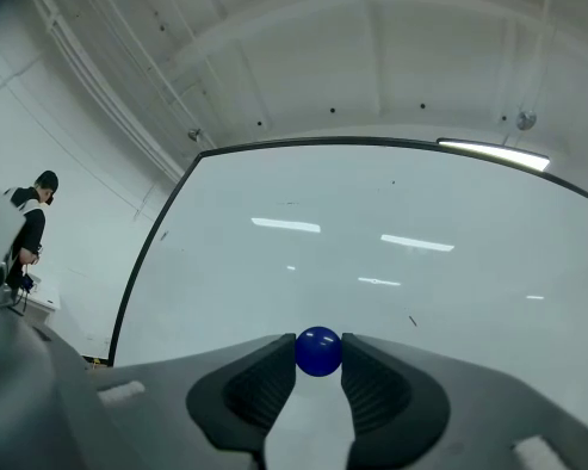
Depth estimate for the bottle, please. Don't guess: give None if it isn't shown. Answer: None
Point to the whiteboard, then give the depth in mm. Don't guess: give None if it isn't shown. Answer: 413,264, 153 millimeters
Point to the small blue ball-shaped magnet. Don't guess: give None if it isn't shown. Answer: 320,352
